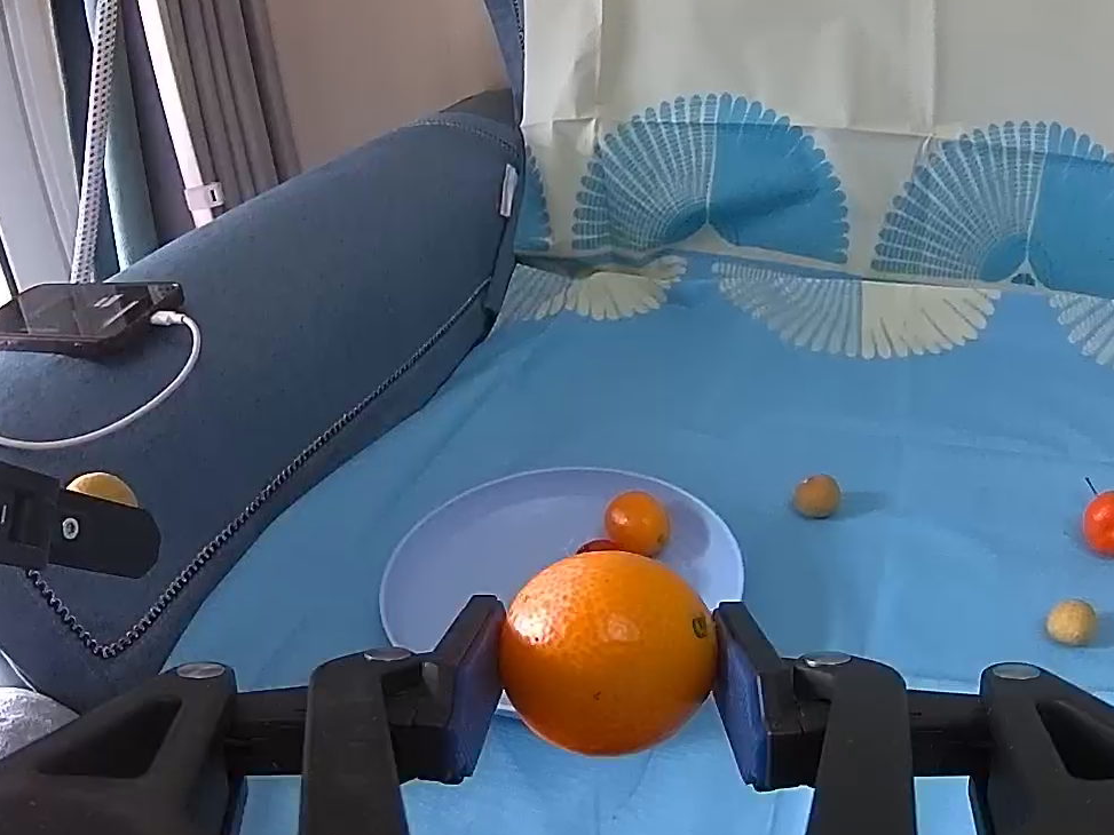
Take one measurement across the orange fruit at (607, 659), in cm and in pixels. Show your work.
Real span ~ 3.1 cm
Endpoints: (607, 551), (607, 754)
Apparent span = 754 - 551 = 203 px
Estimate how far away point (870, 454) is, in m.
0.55
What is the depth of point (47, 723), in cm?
32.2
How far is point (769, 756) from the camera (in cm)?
9.2
